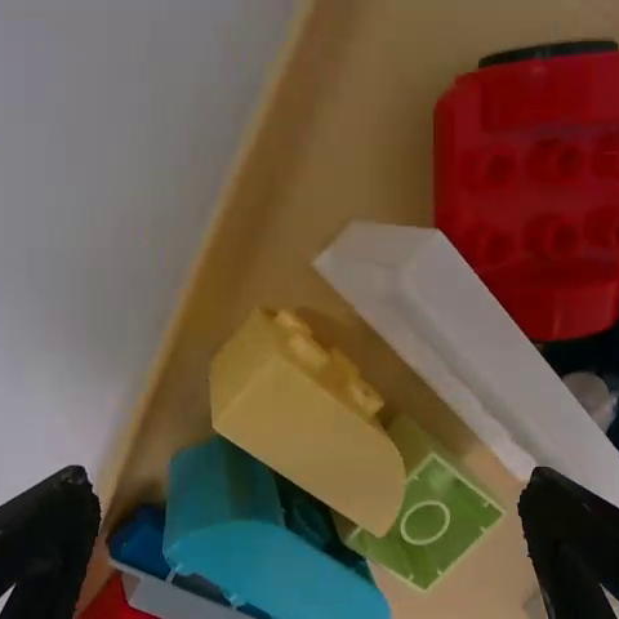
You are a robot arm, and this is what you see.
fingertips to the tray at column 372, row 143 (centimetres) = 7.9
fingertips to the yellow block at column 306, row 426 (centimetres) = 1.3
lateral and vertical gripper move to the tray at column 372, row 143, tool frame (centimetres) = right by 1.5 / up by 5.7
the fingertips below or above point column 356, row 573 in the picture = above
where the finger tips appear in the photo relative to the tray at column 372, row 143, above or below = below
